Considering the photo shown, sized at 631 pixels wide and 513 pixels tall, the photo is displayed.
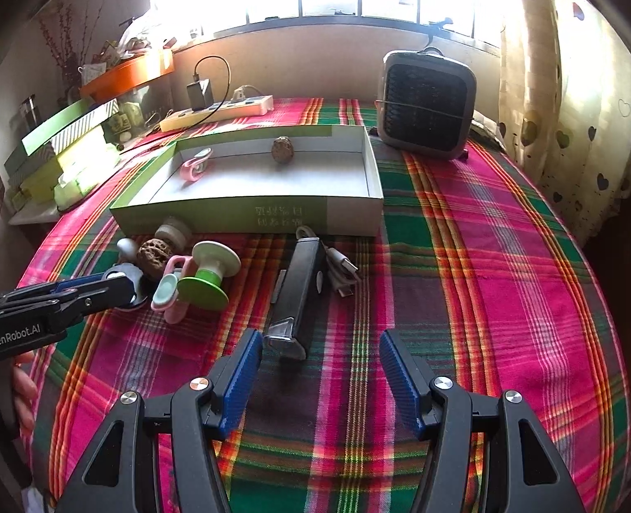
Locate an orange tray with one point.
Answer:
(127, 76)

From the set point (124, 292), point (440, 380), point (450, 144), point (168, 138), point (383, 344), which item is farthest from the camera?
point (168, 138)

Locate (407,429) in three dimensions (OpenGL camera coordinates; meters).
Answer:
(0.045, -0.084, -0.097)

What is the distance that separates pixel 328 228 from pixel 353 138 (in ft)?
0.472

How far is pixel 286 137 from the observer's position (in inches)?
9.67

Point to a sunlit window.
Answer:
(341,5)

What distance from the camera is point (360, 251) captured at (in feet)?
0.578

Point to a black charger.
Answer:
(198,94)

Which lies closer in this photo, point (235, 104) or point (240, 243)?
point (240, 243)

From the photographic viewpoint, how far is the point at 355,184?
230mm

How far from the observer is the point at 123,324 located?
13.9 centimetres

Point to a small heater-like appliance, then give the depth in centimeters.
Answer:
(427, 102), 22.7 centimeters

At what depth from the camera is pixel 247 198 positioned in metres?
0.166

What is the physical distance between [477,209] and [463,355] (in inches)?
6.10

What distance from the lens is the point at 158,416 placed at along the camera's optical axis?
0.187 ft

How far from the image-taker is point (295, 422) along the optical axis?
0.103 metres

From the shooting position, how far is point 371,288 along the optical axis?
0.155m

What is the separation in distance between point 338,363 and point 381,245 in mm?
91

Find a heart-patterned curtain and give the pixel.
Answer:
(568,116)

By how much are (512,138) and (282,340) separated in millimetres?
589

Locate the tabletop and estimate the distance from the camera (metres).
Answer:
(505, 249), 0.173 metres

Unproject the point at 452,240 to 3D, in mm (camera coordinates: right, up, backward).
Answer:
(109, 14, -181)

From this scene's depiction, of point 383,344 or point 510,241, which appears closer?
point 383,344
